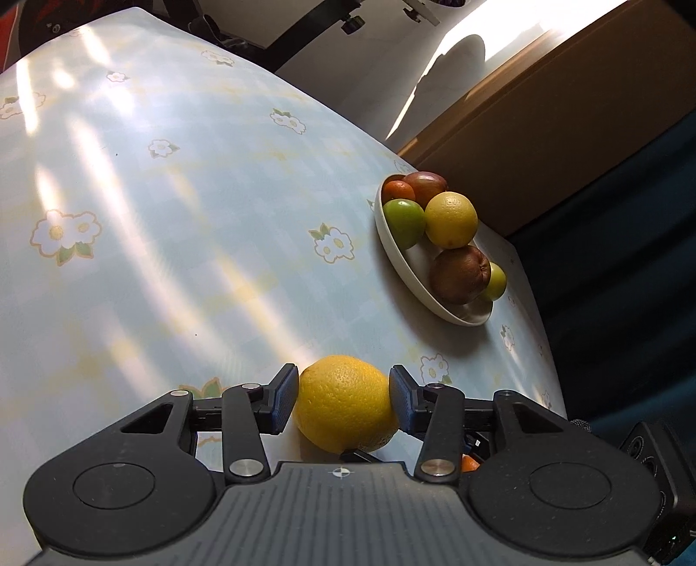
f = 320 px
Q: Between the flowered tablecloth near (174, 218) and the yellow lemon near (344, 405), what's the distance (cm)? Leave out the unit.
A: 15.4
Q: Find out if the flowered tablecloth near (174, 218) is farther than 9 cm from the camera
A: Yes.
Q: Looking at this photo, what's the depth of the wooden cabinet near (544, 131) (cm)? Leave out the unit.
A: 43.2
Q: What's the distance between the spot at pixel (476, 190) and the wooden cabinet near (544, 131) (cm)? Leave out the unit.
A: 18.3
Q: Need the farther of the spot at pixel (273, 389) and the yellow lemon near (344, 405) from the camera.
A: yellow lemon near (344, 405)
